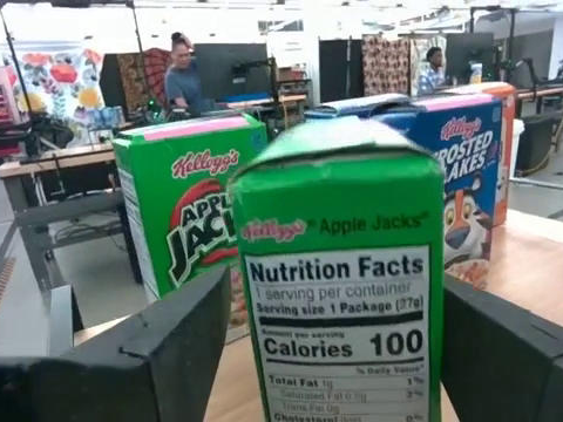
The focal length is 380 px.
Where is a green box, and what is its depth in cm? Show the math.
Position in the image: (338, 192)
Endpoints: (242, 269), (442, 269)
Apparent size = 442 - 242 = 200 px
Physical size ~ 3.7 cm
Depth = focal length * physical size / apparent size = 380 * 3.7 / 200 = 7.0 cm
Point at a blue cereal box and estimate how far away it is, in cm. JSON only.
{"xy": [450, 123], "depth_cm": 19.7}
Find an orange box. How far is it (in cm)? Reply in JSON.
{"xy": [502, 88], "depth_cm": 31.9}
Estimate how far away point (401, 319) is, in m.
0.071
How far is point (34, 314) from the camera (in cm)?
213.2
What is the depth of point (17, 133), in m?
2.434
